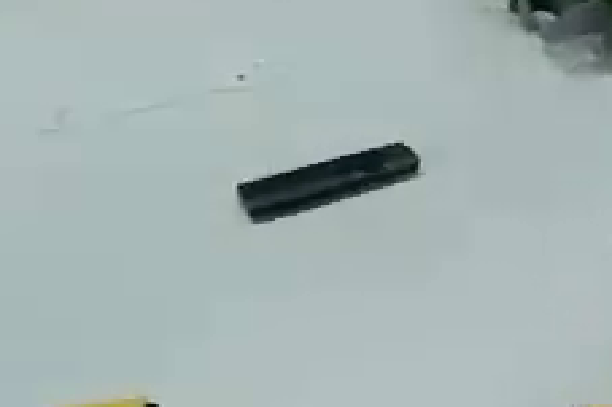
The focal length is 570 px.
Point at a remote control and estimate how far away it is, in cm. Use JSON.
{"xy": [330, 181], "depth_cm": 45.1}
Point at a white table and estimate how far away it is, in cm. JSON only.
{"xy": [287, 351], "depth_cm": 31.7}
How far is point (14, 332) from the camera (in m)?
0.30
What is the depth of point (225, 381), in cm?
29.5
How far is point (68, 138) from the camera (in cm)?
49.9
